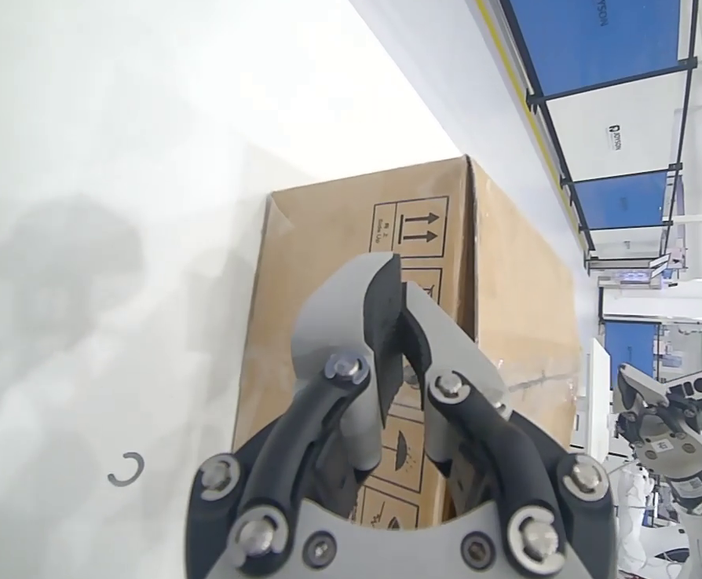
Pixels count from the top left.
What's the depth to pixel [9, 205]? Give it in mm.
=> Its depth is about 185 millimetres.
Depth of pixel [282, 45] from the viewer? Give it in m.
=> Close to 0.296 metres.
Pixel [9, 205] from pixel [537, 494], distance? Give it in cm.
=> Approximately 23.9 centimetres.
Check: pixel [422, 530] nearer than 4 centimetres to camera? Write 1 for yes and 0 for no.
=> 0
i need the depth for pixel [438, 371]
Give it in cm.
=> About 9.1 centimetres from the camera.
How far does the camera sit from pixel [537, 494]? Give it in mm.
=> Maybe 61 millimetres.
